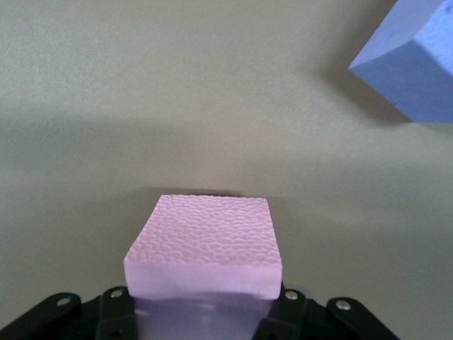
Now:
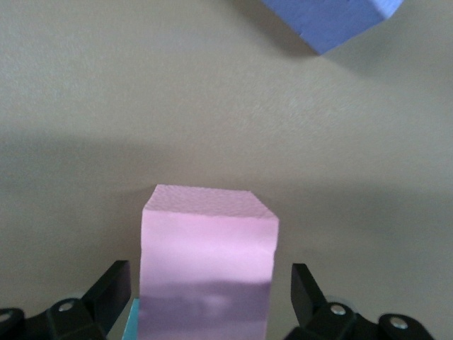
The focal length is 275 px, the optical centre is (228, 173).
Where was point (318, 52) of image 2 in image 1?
[411, 120]
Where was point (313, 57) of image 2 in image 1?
[407, 125]
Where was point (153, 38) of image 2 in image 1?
[260, 119]
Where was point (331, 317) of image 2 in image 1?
on the gripper
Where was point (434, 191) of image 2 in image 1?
out of view
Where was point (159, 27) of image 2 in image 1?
[265, 109]
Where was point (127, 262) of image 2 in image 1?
on the gripper
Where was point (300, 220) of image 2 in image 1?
[387, 272]
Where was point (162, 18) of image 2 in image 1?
[268, 101]
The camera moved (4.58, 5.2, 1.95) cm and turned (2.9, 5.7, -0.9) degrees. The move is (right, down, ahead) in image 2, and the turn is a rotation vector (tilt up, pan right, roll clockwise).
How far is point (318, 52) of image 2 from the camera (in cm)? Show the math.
Match in image 1: (411, 120)
Lens distortion: small
With the camera's turn undone = (411, 120) rotated by (-2.9, -5.7, 0.9) degrees = (373, 139)
Parallax in y = 139 - 52 = 87 px
Pixels from centre = 139 - 173 = -34 px
Depth = (focal length × move down - pixels from centre × move ahead) / parallax = (275 × 5.2 - (-34) × 1.95) / 87 = (1430 - (-66.3)) / 87 = 1496.3 / 87 = 17.2 cm
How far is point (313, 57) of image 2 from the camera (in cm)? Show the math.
Match in image 1: (407, 125)
Lens distortion: small
With the camera's turn undone = (407, 125) rotated by (-2.9, -5.7, 0.9) degrees = (370, 144)
Parallax in y = 144 - 57 = 87 px
Pixels from centre = 144 - 173 = -29 px
Depth = (focal length × move down - pixels from centre × move ahead) / parallax = (275 × 5.2 - (-29) × 1.95) / 87 = (1430 - (-56.55)) / 87 = 1486.55 / 87 = 17.1 cm
